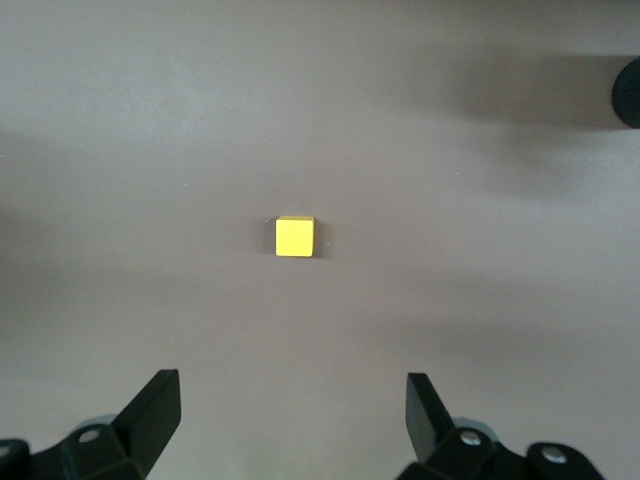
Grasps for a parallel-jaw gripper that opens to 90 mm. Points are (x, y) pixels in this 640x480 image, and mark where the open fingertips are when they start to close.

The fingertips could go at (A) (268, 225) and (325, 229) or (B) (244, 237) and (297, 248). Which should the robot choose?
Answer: A

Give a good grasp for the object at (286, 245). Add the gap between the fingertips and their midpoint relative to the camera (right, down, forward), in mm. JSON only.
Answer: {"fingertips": [[272, 233], [321, 234]], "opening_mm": 70, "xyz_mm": [-37, -11, 555]}

